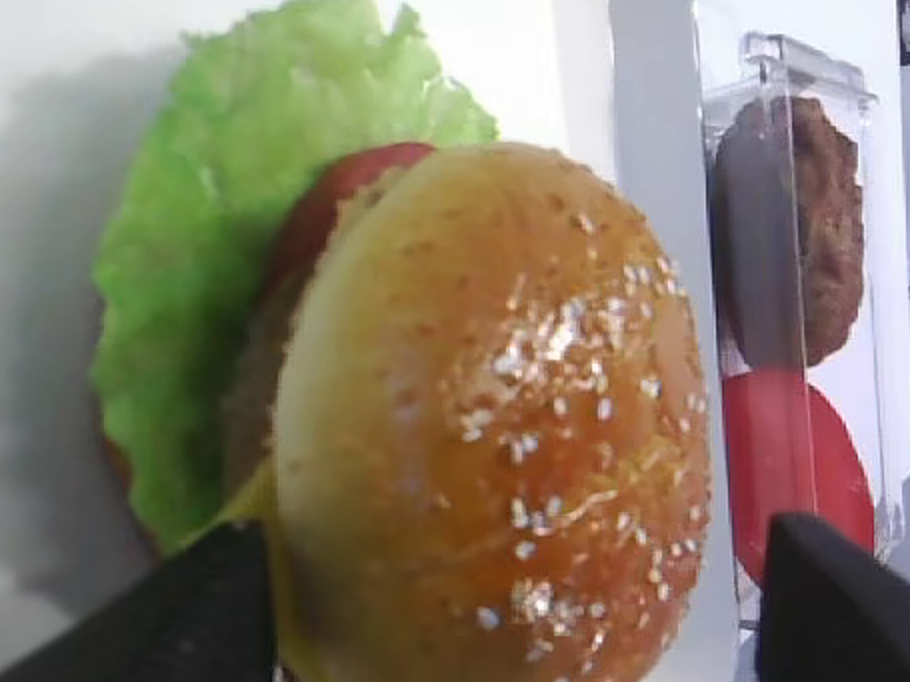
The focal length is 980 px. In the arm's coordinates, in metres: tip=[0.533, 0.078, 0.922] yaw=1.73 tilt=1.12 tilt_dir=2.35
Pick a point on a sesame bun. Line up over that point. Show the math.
Sesame bun: pixel (495, 459)
Going straight down, the gripper lands at: (517, 623)
Gap right in the image ≈ -0.012 m
Gap up in the image ≈ 0.019 m
Image right, in the arm's axes = (cos(yaw), sin(yaw)) = (cos(1.73), sin(1.73)) = (-0.159, 0.987)
Image up, in the arm's axes = (-sin(yaw), cos(yaw)) = (-0.987, -0.159)
Move = gap right × image right + gap up × image up = -0.012 × (-0.159, 0.987) + 0.019 × (-0.987, -0.159) = (-0.017, -0.015) m
New position = tip + move = (0.533, 0.078) + (-0.017, -0.015) = (0.516, 0.063) m
Length of the move = √((-0.017)² + (-0.015)²) = 0.023 m
Lined up to begin with (within 0.02 m)? 0.023 ≥ 0.02, so no
